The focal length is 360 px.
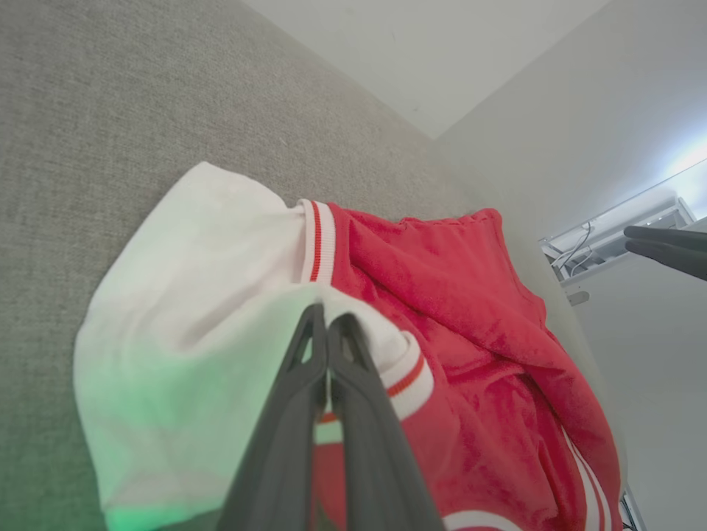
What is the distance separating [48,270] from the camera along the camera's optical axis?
9.6cm

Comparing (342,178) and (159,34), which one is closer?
(159,34)

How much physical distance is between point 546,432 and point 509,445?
0.176 ft

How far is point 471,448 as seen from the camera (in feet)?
0.612

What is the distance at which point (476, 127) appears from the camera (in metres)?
0.827

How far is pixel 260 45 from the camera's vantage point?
247 mm

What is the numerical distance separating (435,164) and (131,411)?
1.172ft

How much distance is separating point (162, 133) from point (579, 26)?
2.597 feet

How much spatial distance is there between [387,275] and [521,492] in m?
0.144

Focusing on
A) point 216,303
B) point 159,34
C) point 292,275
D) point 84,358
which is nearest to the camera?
point 84,358

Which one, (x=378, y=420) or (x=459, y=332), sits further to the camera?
(x=459, y=332)

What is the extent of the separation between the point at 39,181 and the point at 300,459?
11.5 centimetres

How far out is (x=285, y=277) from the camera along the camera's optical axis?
0.141 meters

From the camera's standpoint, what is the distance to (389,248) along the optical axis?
0.193 meters

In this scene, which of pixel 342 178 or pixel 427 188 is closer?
pixel 342 178

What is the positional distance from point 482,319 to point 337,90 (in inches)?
8.47

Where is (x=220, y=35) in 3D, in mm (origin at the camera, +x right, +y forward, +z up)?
(-79, 215, 137)

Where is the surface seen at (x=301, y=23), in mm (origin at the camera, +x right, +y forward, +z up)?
(-72, 507, 335)

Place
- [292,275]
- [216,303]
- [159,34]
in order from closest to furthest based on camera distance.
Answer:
[216,303]
[292,275]
[159,34]

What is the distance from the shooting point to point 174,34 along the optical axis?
18.2 centimetres

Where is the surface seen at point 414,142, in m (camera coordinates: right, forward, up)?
(0.062, 0.376, 0.124)

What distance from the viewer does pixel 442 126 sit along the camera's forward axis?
0.782 metres

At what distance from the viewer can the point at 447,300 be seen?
0.706ft
